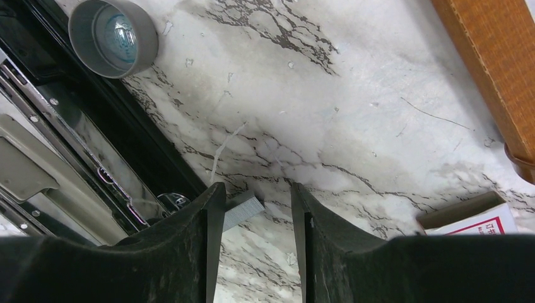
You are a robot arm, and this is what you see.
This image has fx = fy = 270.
Q1. Estimate the camera's range to the red-and-white box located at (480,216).
A1. 13.1 cm or so.

Q2. Estimate how far the red-and-white box sits to the left or right of the gripper tips.
A2. 10.8 cm right to line up with the red-and-white box.

